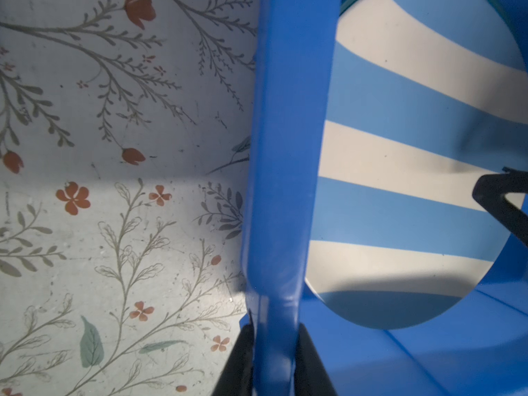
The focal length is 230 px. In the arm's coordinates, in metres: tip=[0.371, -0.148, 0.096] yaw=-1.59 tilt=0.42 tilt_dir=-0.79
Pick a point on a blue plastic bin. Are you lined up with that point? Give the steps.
Blue plastic bin: pixel (516, 343)
Where the gripper would land: (270, 339)
Gap right in the image ≈ 0.188 m
Gap up in the image ≈ -0.054 m
Image right, in the arm's axes = (cos(yaw), sin(yaw)) = (cos(-1.59), sin(-1.59)) = (-0.019, -1.000)
Image up, in the arm's axes = (-sin(yaw), cos(yaw)) = (1.000, -0.019)
Move = gap right × image right + gap up × image up = 0.188 × (-0.019, -1.000) + (-0.054) × (1.000, -0.019) = (-0.058, -0.187) m
New position = tip + move = (0.371, -0.148) + (-0.058, -0.187) = (0.313, -0.335) m
Length of the move = √((-0.058)² + (-0.187)²) = 0.196 m
Lined up (within 0.02 m)? 0.196 ≥ 0.02, so no
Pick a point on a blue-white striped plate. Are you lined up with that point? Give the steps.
Blue-white striped plate: pixel (430, 117)
Where the gripper would land: (270, 339)
Gap right in the image ≈ 0.116 m
Gap up in the image ≈ 0.091 m
Image right, in the arm's axes = (cos(yaw), sin(yaw)) = (cos(-1.59), sin(-1.59)) = (-0.019, -1.000)
Image up, in the arm's axes = (-sin(yaw), cos(yaw)) = (1.000, -0.019)
Move = gap right × image right + gap up × image up = 0.116 × (-0.019, -1.000) + 0.091 × (1.000, -0.019) = (0.089, -0.118) m
New position = tip + move = (0.371, -0.148) + (0.089, -0.118) = (0.460, -0.266) m
Length of the move = √(0.089² + (-0.118)²) = 0.148 m
Lined up (within 0.02 m)? 0.148 ≥ 0.02, so no
